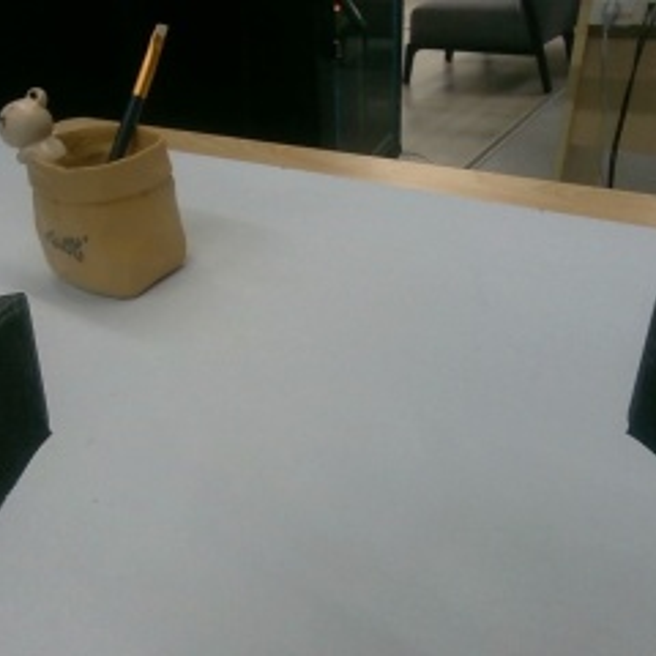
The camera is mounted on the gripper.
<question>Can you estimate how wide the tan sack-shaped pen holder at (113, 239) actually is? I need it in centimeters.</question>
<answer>7.4</answer>
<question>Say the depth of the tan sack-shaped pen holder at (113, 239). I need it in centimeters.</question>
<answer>31.1</answer>
